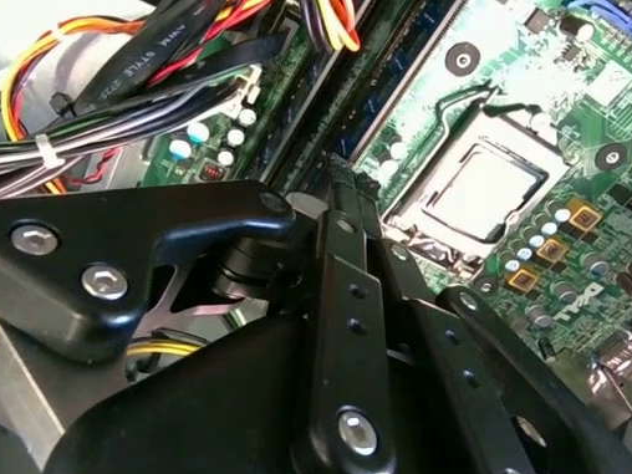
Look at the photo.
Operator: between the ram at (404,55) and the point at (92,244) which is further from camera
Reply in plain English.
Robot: The ram at (404,55), it's more distant.
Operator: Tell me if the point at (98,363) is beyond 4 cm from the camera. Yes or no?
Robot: Yes
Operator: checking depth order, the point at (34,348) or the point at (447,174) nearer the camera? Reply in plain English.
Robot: Should be the point at (34,348).
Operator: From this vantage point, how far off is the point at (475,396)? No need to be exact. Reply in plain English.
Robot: 8 cm.
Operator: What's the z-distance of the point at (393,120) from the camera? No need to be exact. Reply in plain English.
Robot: 18 cm.
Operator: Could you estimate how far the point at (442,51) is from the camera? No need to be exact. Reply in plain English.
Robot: 17 cm, roughly.
